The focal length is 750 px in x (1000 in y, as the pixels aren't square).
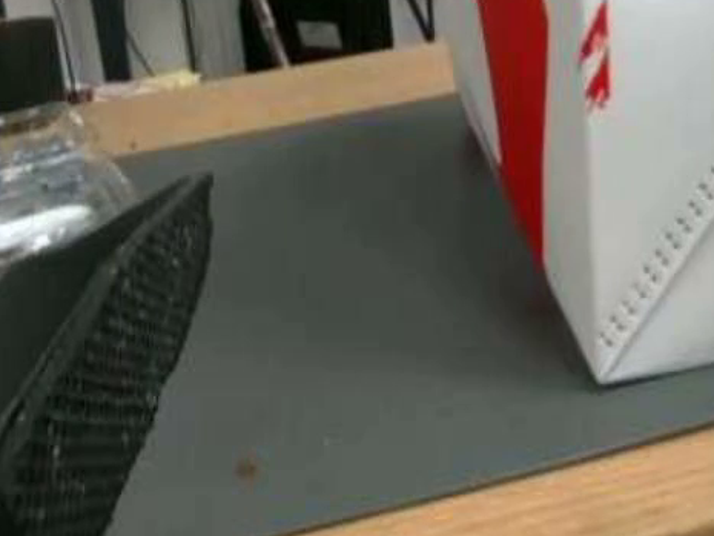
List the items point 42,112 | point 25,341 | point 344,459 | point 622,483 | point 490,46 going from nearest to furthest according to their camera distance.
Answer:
point 25,341 → point 622,483 → point 344,459 → point 490,46 → point 42,112

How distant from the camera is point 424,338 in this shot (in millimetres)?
254

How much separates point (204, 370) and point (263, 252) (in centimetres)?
8.8

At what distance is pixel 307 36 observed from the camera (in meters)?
2.493

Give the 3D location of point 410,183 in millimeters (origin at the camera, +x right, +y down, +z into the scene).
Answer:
(30, -34, 397)

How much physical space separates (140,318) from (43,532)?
24 mm

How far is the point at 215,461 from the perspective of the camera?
0.224 m

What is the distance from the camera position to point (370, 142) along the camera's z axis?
47.6 cm

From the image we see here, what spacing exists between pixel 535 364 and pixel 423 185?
0.174 meters

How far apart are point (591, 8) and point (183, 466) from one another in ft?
0.488

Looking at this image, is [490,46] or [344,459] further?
[490,46]

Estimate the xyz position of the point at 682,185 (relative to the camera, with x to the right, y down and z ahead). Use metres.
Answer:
(0.087, -0.016, 0.189)

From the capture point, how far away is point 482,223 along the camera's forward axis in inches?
13.08

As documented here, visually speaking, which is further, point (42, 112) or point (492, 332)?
point (42, 112)

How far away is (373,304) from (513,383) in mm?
78

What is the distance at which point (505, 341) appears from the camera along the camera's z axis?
0.787ft

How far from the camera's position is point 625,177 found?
0.189 m

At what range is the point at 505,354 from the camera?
23.5 centimetres

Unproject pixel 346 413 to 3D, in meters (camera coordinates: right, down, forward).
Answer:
(-0.002, 0.032, 0.228)

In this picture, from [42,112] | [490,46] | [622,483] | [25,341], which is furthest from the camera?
[42,112]

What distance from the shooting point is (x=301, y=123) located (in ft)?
1.817

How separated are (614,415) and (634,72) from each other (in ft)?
0.222

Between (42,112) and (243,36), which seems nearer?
(42,112)
